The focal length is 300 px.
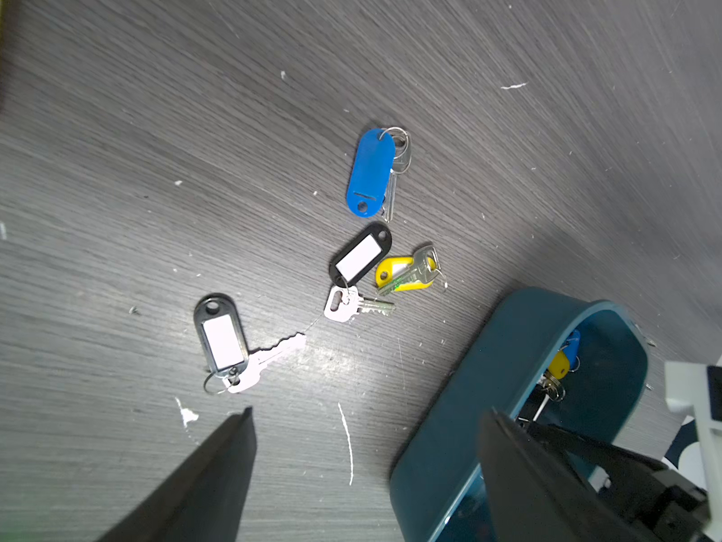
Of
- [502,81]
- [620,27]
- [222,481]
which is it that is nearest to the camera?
[222,481]

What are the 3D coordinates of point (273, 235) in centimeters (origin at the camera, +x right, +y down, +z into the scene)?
(-5.0, -1.9, 17.3)

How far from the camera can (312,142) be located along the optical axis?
167 mm

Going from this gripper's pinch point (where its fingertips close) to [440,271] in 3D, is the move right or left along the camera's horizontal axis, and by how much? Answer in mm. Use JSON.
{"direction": "right", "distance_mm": 59}

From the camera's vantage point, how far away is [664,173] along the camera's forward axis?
0.314 meters

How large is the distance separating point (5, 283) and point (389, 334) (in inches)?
8.10

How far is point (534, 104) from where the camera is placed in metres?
0.221

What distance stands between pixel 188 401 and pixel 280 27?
7.81 inches

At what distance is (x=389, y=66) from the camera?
172mm

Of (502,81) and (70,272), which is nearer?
(70,272)

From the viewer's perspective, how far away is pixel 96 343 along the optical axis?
0.154 metres

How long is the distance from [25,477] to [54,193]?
0.458 ft

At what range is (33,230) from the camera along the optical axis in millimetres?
132

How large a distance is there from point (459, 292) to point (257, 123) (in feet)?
0.597

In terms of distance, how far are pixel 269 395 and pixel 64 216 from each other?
14.0 centimetres

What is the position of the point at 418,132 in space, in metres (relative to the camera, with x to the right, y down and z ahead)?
(0.036, -0.083, 0.191)

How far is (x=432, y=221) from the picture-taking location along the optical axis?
214 mm

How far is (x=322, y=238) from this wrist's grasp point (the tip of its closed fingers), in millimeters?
113

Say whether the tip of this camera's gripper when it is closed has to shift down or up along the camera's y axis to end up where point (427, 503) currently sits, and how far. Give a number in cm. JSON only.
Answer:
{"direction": "down", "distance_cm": 10.4}

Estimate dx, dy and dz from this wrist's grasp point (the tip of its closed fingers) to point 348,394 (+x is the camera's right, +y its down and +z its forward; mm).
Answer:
(-9, 37, 130)

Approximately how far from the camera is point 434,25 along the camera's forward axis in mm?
176

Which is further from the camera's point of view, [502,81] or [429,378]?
[429,378]

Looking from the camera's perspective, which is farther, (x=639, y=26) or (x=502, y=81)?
(x=639, y=26)

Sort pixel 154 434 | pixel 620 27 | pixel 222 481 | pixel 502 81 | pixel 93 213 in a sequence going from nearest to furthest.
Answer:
1. pixel 222 481
2. pixel 93 213
3. pixel 154 434
4. pixel 502 81
5. pixel 620 27

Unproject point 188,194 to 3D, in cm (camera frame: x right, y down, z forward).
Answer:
(-8.7, -3.6, 15.1)

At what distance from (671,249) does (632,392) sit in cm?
19.9

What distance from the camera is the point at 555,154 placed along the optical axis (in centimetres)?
24.4
